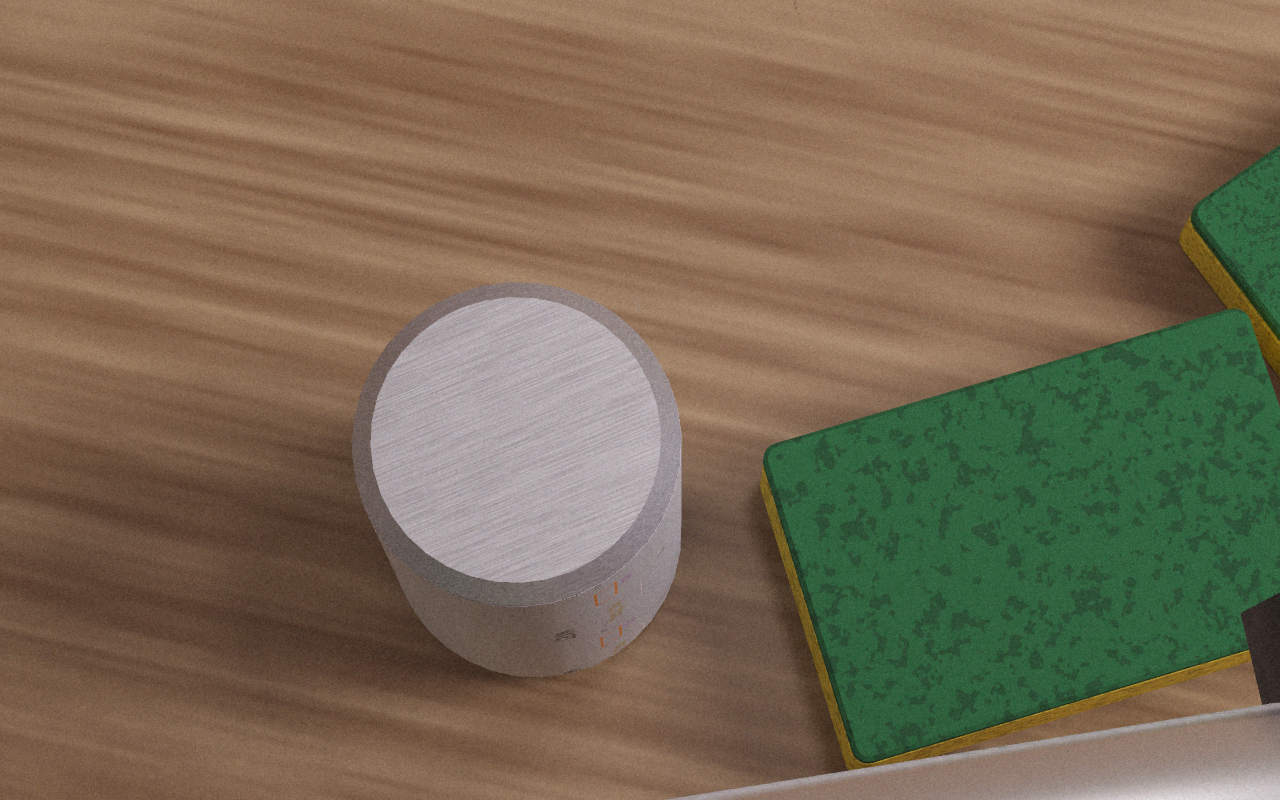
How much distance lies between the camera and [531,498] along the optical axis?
78.7 centimetres

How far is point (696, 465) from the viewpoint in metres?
0.912

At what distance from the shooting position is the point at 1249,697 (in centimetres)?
90.0

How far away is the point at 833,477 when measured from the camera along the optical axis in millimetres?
873

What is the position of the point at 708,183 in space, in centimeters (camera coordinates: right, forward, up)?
(1.6, 92.5, 5.1)

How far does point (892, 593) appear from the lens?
86.8 centimetres

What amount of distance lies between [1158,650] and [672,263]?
5.81 inches

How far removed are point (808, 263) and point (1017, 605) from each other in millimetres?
103

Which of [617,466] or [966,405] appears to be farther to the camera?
[966,405]

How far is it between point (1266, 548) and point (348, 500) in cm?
20.9

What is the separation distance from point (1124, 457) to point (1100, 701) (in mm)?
56

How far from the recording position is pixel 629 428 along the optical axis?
79.0 centimetres

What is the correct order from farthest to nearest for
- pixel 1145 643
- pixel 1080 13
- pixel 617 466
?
pixel 1080 13, pixel 1145 643, pixel 617 466

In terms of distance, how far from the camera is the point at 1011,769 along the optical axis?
44.9 cm

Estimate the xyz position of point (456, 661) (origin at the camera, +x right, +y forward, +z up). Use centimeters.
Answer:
(-4.2, 90.4, -6.0)

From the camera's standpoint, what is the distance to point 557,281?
3.021 ft

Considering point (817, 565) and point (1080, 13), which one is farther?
point (1080, 13)
